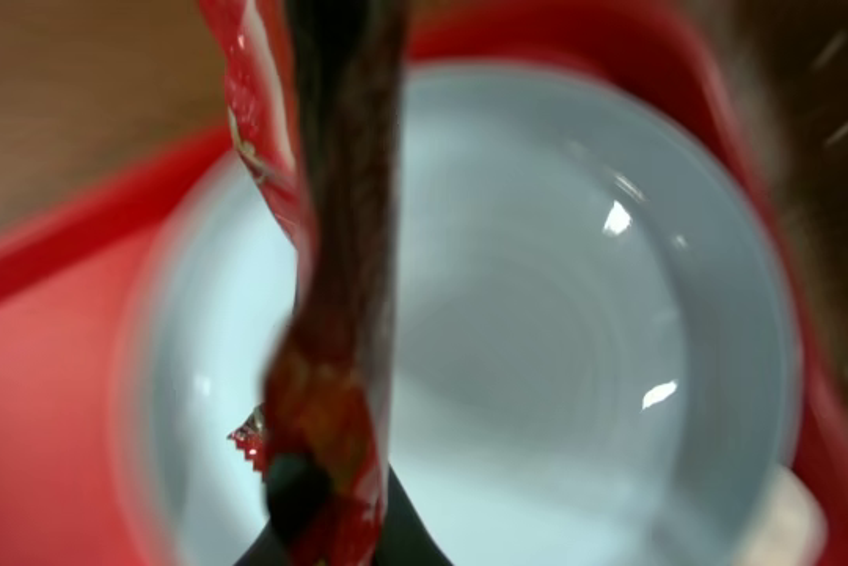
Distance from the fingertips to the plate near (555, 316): 87 mm.
